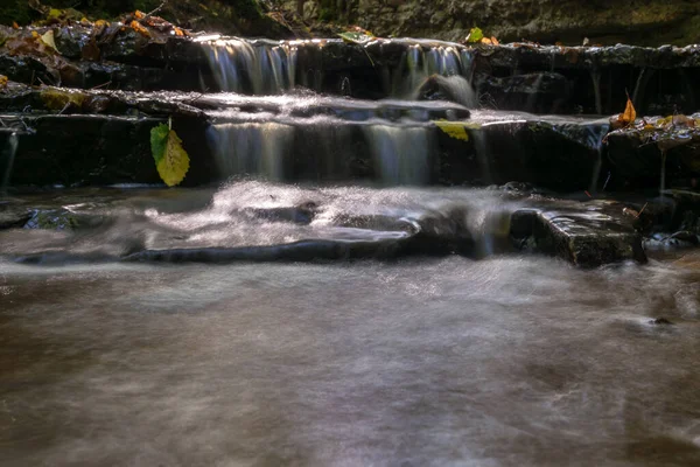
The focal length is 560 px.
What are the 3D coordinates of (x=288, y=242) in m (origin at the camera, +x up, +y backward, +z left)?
(-0.05, -3.37, 0.37)

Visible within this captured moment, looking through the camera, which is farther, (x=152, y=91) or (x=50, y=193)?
(x=152, y=91)

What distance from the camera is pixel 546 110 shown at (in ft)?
24.2

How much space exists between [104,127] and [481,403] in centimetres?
409

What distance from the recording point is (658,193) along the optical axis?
479 cm

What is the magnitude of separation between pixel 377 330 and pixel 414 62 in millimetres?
5681

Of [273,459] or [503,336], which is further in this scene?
[503,336]

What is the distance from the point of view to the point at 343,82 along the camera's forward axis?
720 centimetres

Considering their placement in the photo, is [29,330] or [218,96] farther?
[218,96]

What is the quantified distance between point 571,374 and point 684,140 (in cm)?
353

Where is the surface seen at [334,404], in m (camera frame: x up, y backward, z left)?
(-0.49, -1.61, 0.05)

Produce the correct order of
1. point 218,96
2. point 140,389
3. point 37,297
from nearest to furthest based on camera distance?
point 140,389, point 37,297, point 218,96

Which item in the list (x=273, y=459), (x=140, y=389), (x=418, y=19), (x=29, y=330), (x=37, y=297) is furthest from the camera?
(x=418, y=19)

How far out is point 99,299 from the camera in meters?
2.54

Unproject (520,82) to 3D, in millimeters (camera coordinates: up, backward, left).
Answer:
(1948, -7227, -2203)

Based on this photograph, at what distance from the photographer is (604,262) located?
129 inches

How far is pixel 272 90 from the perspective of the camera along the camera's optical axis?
691cm

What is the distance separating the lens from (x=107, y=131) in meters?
4.64

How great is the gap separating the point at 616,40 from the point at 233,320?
10218 millimetres

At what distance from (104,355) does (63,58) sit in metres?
5.09

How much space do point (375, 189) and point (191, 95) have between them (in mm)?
2329

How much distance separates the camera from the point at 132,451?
1355 mm

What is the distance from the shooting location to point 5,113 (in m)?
4.66
